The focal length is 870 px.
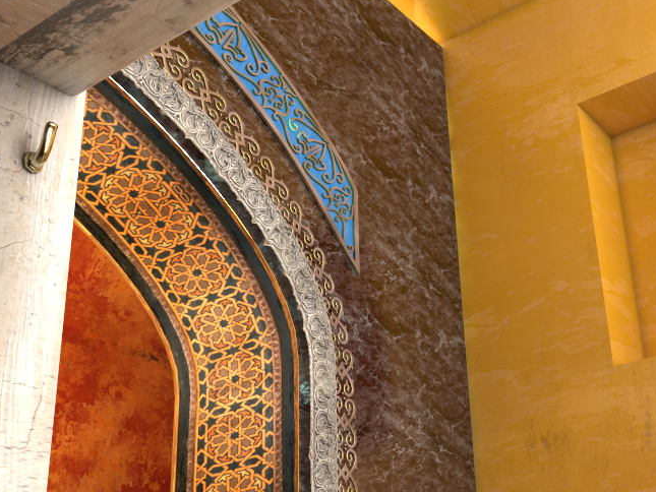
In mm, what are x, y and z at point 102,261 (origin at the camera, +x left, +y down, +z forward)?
(2031, 161, 8558)

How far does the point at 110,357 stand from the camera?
8589mm

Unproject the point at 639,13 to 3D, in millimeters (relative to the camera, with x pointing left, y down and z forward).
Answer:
(-2600, -1993, 7157)

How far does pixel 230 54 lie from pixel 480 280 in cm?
284

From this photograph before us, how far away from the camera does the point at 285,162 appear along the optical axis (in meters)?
6.16

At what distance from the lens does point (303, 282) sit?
5774 mm

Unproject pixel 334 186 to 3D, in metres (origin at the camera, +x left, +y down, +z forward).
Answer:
(-0.05, -0.43, 6.50)

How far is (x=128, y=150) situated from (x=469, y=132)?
3496mm

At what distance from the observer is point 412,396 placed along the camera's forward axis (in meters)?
6.48

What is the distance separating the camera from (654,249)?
23.5ft

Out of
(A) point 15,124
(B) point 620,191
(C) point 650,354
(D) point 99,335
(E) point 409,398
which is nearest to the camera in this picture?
(A) point 15,124

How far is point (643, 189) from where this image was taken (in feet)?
24.3

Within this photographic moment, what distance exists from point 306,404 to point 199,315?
1063 mm

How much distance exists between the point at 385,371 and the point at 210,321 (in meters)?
1.29

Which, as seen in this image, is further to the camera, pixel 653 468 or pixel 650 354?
pixel 650 354

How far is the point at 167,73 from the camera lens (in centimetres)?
553

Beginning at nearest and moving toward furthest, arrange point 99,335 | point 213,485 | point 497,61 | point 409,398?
point 213,485, point 409,398, point 497,61, point 99,335

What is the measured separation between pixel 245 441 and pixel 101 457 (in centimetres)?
293

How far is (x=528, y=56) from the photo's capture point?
308 inches

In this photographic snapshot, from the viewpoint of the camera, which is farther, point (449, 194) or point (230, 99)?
point (449, 194)

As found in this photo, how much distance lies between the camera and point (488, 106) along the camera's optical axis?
7953 millimetres

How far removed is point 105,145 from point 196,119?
58 centimetres

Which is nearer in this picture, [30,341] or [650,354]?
[30,341]
